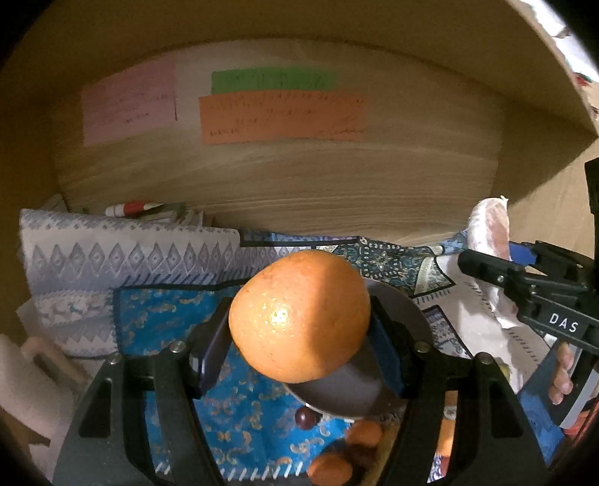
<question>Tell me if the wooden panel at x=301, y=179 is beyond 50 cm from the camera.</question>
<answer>Nope.</answer>
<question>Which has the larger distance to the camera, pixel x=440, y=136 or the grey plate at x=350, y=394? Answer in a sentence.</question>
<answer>Pixel x=440, y=136 is more distant.</answer>
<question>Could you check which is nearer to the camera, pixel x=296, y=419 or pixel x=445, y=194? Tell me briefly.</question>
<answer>Pixel x=296, y=419, by the look of it.</answer>
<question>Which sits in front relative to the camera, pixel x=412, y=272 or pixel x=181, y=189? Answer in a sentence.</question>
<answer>Pixel x=181, y=189 is closer.</answer>
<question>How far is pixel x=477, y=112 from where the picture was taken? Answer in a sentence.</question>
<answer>The camera is 25.3 cm from pixel x=477, y=112.</answer>
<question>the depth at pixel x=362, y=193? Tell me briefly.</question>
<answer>About 31.4 cm from the camera.</answer>
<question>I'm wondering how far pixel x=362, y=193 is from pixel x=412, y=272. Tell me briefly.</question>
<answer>~16.6 cm</answer>
